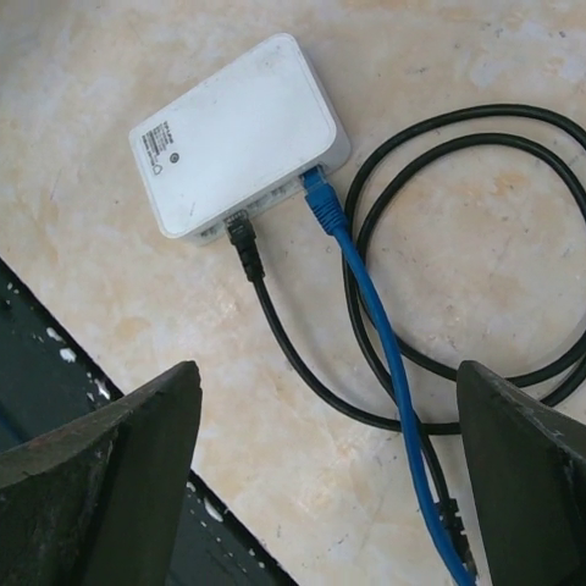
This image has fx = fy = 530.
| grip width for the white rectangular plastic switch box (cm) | 7.2 |
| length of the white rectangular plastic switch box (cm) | 10.4 |
